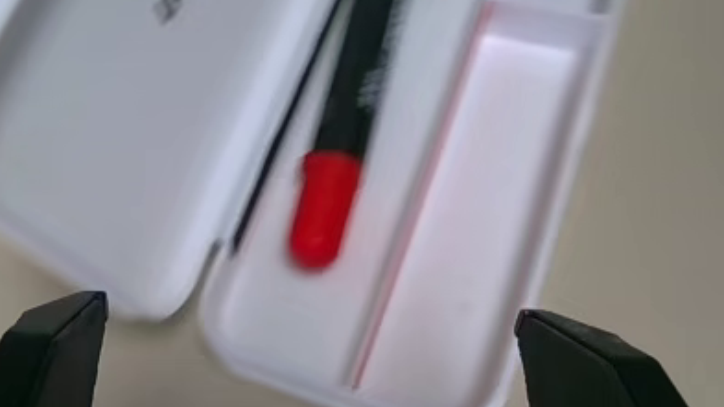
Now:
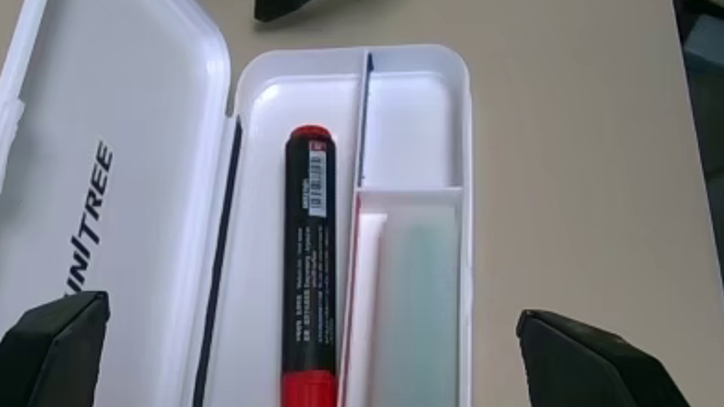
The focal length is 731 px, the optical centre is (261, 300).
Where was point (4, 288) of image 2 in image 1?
out of view
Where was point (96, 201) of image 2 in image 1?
out of view
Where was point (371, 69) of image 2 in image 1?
out of view
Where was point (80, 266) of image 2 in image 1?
out of view
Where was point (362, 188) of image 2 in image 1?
out of view
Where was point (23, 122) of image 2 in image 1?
out of view
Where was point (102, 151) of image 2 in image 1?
out of view
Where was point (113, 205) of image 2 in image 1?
out of view
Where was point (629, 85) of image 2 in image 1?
out of view
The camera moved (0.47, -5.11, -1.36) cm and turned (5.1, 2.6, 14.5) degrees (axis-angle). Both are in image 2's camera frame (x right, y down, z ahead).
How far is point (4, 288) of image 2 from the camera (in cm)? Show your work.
Same point in image 1: out of view, so can't triangulate
Depth ≈ 19.0 cm
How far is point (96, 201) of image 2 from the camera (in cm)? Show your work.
Same point in image 1: out of view, so can't triangulate
Depth ≈ 22.3 cm
